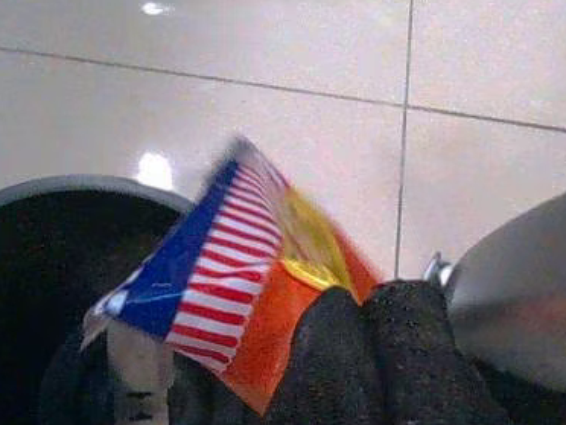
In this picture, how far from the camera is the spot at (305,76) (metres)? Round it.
0.75
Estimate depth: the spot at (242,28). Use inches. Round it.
30
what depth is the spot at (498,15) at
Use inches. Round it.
32
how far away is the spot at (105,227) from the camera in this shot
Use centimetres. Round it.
45
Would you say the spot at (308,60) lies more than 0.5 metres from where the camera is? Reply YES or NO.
YES
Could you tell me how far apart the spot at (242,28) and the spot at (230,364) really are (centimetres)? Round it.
70
